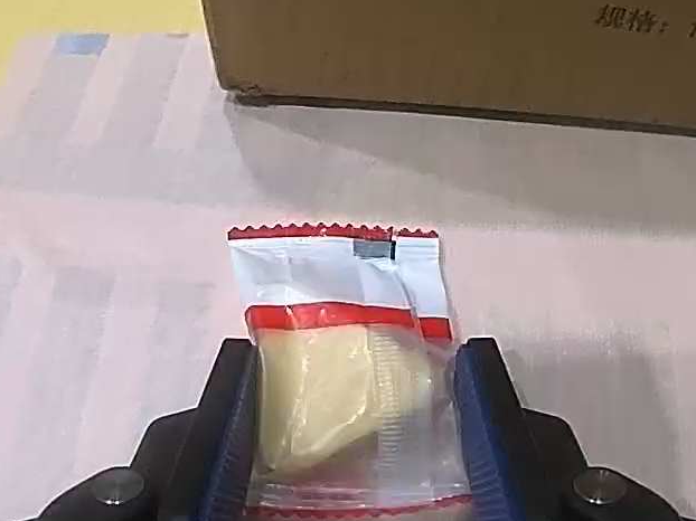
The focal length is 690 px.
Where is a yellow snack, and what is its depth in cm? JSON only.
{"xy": [330, 385], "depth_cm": 11.5}
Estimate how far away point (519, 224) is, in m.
0.149
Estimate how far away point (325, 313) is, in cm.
12.3
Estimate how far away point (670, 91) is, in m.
0.148
